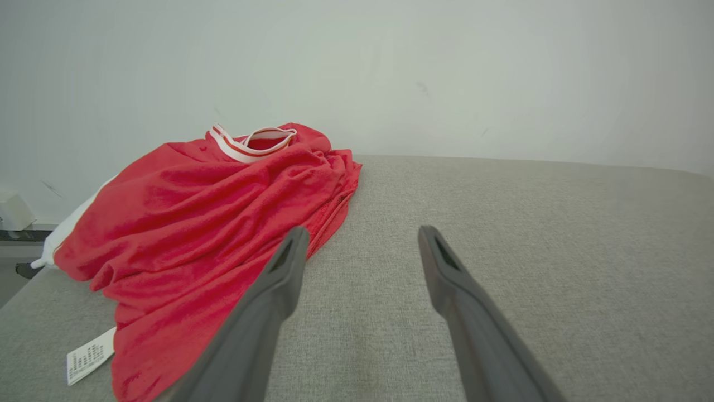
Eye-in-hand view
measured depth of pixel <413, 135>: 23.6 in
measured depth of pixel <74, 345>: 6.6 in
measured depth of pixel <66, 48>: 18.4 in
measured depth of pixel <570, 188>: 13.0 in
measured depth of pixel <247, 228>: 8.2 in
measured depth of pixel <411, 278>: 8.3 in
